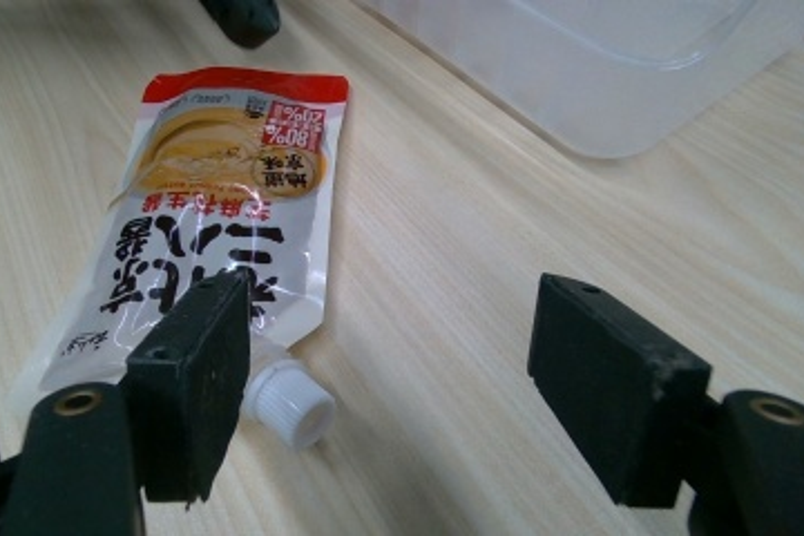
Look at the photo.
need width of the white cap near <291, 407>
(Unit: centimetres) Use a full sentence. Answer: To grasp the white cap near <291, 407>, the gripper must open about 1.8 centimetres.
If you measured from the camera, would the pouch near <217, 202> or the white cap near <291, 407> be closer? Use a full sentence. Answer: Depth-wise, of the pouch near <217, 202> and the white cap near <291, 407>, the nearer is the white cap.
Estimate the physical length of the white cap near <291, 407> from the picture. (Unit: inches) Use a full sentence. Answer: Measured end to end, the white cap near <291, 407> is approximately 1.0 inches.
